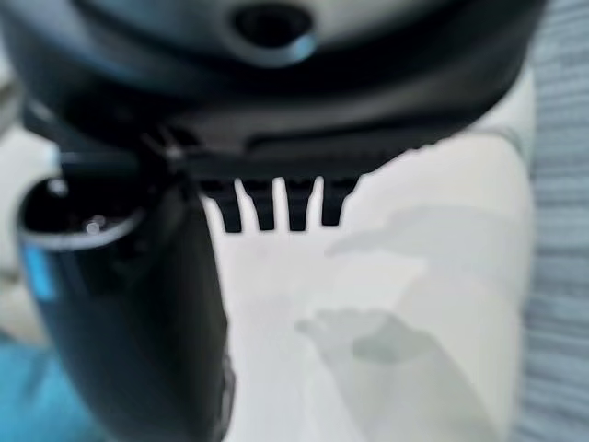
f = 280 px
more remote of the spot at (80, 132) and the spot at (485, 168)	spot at (485, 168)
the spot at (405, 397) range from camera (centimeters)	21
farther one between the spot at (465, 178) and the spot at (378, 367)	spot at (465, 178)
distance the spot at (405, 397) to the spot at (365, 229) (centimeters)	16
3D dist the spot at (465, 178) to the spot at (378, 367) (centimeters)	21
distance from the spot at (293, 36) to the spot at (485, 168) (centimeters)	32
